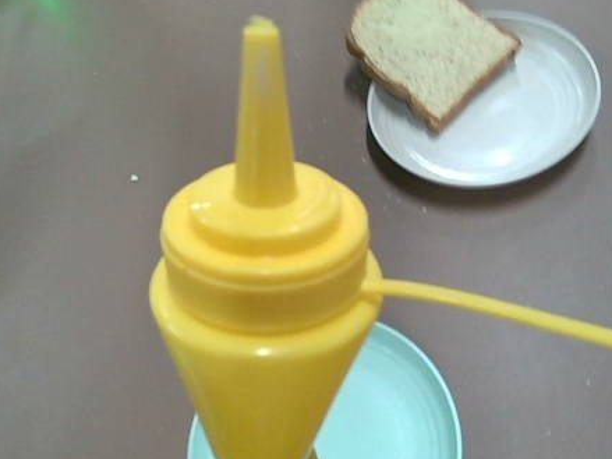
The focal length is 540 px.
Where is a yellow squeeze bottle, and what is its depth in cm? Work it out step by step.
Pixel: (264, 311)
Endpoints: (152, 279), (355, 353)
Size in the image = sqrt((355 - 152)**2 + (353 - 279)**2) = 216 px
Real size ~ 4.1 cm
Distance from the camera = focal length * real size / size in the image = 540 * 4.1 / 216 = 10.2 cm
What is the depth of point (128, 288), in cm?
51.3
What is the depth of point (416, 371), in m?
0.396
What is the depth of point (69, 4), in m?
0.746
